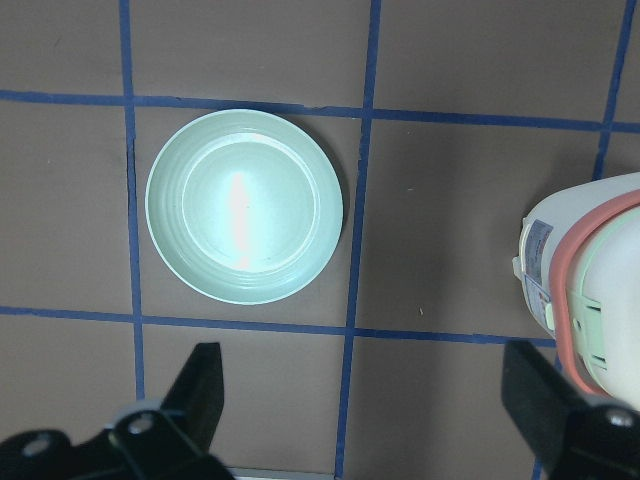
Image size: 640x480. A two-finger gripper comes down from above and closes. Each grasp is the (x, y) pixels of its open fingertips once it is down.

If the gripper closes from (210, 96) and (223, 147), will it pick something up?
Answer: Yes

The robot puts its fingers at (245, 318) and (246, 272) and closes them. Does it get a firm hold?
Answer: Yes

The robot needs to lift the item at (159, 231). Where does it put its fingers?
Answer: [[188, 113], [209, 149]]

